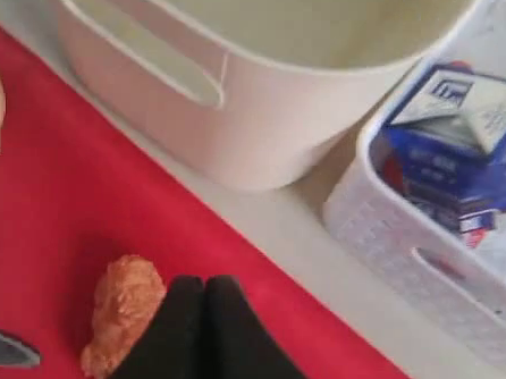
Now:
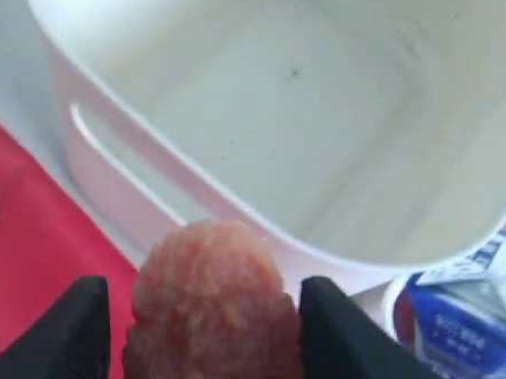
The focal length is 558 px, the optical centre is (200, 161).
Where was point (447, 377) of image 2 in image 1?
[430, 210]
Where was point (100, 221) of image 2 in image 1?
[102, 110]
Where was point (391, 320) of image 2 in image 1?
[369, 162]
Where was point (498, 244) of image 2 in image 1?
[470, 84]
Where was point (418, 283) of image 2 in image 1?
[392, 123]
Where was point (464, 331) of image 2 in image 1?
[436, 159]
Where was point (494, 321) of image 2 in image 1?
[463, 145]
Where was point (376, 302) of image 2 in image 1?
[354, 143]
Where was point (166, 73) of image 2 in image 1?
out of view
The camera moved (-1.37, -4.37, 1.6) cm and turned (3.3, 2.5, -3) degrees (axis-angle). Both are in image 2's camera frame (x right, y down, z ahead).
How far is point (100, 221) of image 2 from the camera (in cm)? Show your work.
Same point in image 1: (102, 110)
Lens distortion: small
Corrected for the turn = (102, 110) rotated by (-3.3, -2.5, 3) degrees = (79, 136)
Shift in y = 136 - 221 = -85 px
Pixels from centre = 136 - 161 = -25 px
Depth = (focal length * move down - pixels from centre * move ahead) / shift = (558 * (-4.37) - (-25) * 1.6) / (-85) = (-2438.46 - (-40)) / (-85) = -2398.46 / (-85) = 28.2 cm
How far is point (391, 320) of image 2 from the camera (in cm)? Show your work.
Same point in image 1: (369, 162)
Lens distortion: small
Corrected for the turn = (369, 162) rotated by (-3.3, -2.5, 3) degrees = (342, 202)
Shift in y = 202 - 320 = -118 px
Pixels from centre = 202 - 161 = 41 px
Depth = (focal length * move down - pixels from centre * move ahead) / shift = (558 * (-4.37) - 41 * 1.6) / (-118) = (-2438.46 - 65.6) / (-118) = -2504.06 / (-118) = 21.2 cm
